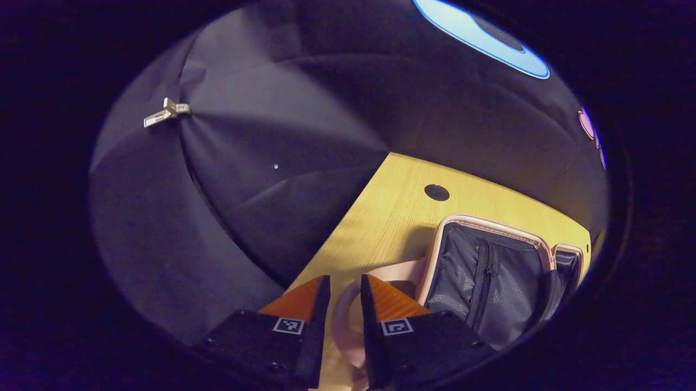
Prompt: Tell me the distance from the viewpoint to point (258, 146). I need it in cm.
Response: 32.6 centimetres

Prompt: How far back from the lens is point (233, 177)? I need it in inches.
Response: 12.6 inches

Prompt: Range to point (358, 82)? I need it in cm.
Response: 29.0 centimetres

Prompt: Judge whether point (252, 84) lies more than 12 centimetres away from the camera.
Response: yes

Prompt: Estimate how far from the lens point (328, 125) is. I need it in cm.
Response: 36.6 centimetres

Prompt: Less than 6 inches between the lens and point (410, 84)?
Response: no

